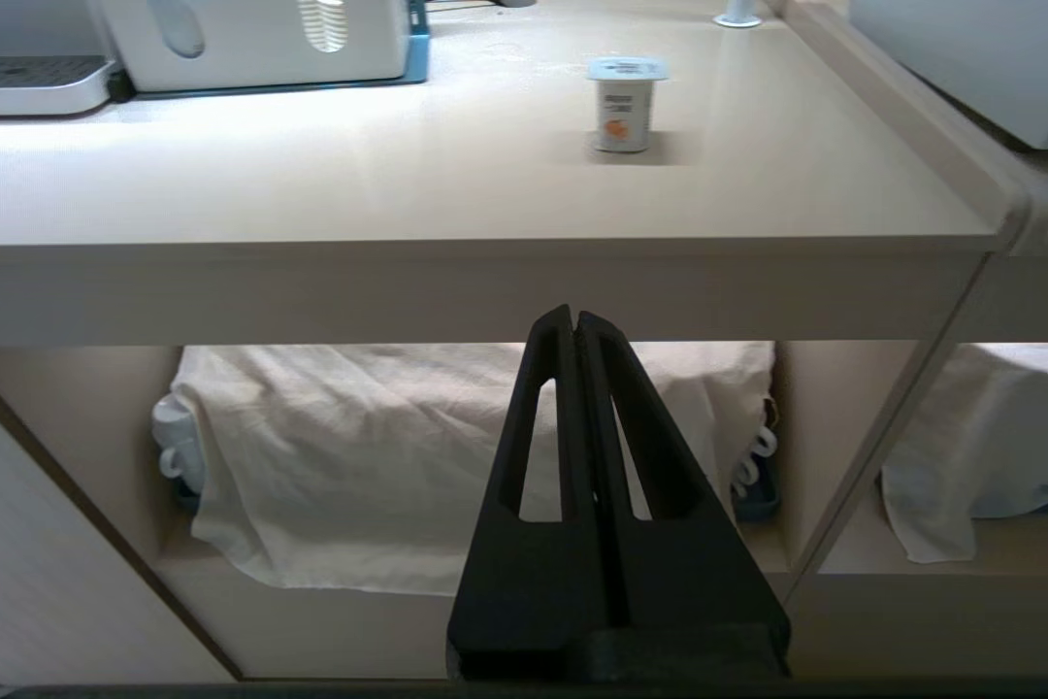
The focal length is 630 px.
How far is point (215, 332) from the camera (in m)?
0.501
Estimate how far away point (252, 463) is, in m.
0.782
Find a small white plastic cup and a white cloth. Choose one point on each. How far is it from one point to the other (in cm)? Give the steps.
Small white plastic cup: pixel (624, 74), depth ≈ 49.3 cm
White cloth: pixel (348, 430), depth ≈ 76.9 cm
Gap in the image plane ≈ 42.5 cm
Depth gap = 76.9 - 49.3 = 27.6 cm
Straight-line distance = sqrt(gap in the image plane^2 + depth gap^2) = sqrt(42.5^2 + 27.6^2) = 50.7 cm
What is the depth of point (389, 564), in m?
0.796
